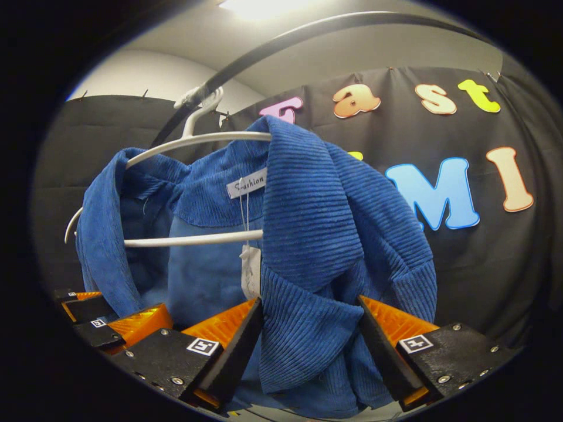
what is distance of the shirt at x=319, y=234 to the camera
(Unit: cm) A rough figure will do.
Around 11 centimetres
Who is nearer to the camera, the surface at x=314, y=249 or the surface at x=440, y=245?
The surface at x=314, y=249
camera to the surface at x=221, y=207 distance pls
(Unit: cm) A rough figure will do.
Around 17 centimetres
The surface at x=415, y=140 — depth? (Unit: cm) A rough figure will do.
Around 53 centimetres
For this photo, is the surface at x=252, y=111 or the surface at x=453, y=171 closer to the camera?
The surface at x=453, y=171
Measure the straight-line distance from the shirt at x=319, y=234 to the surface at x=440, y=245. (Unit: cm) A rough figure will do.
Around 60 centimetres
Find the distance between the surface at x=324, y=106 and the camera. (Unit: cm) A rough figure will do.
Around 77 centimetres
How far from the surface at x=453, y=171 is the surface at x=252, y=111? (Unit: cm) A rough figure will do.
Around 111 centimetres
